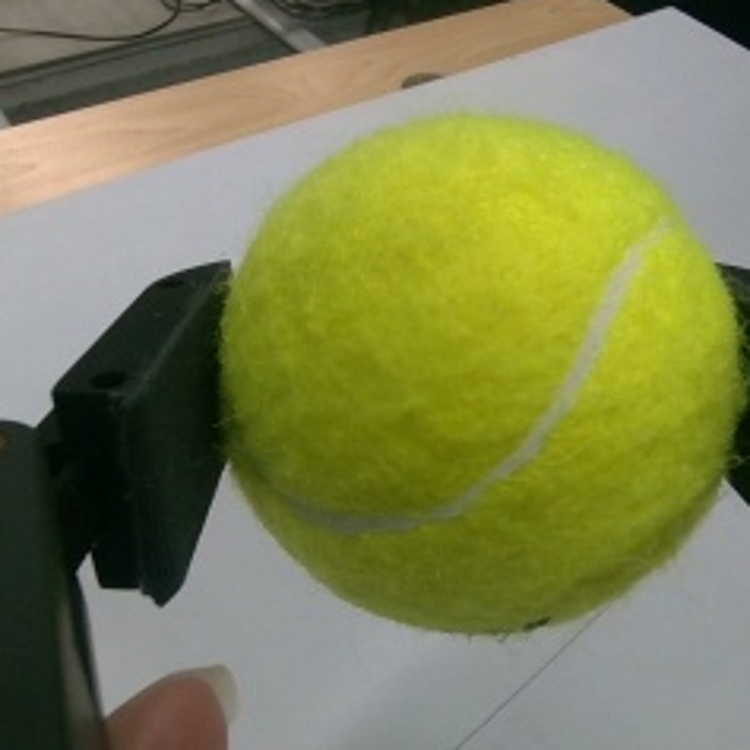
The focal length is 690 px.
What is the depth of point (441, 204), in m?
0.08
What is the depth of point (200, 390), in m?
0.09
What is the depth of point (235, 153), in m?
0.37
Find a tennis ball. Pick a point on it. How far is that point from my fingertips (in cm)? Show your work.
Where the fingertips would meet: pixel (450, 340), depth ≈ 10.8 cm
Tennis ball: pixel (482, 393), depth ≈ 7.5 cm
Forward = object depth − fingertip depth = 7.5 − 10.8 = -3.3 cm
Right of the fingertips ≈ 0.2 cm
Down from the fingertips ≈ 0.7 cm
Total distance = √(forward² + right² + down²) = √((-3.3)² + 0.2² + 0.7²) = 3.4 cm
